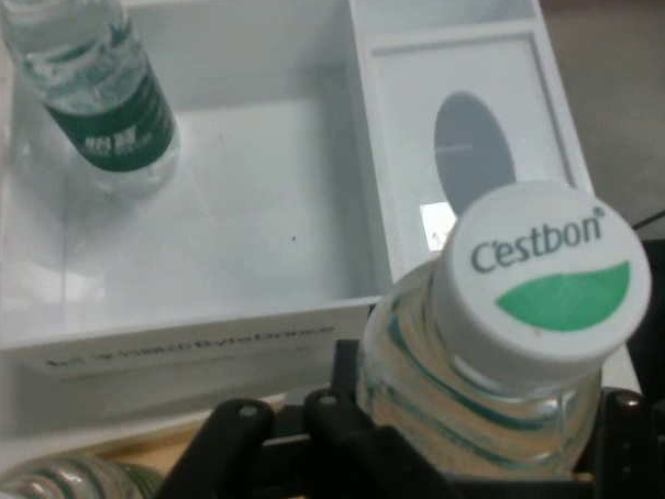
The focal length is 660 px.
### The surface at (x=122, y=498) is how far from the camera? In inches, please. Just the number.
10.1

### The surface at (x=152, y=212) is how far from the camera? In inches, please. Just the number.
16.4

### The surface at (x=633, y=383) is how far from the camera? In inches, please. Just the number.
15.0

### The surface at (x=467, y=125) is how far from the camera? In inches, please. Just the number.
14.0

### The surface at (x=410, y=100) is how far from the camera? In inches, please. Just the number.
14.2

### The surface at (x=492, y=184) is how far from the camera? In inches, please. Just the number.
13.5

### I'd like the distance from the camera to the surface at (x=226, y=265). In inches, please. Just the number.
15.9

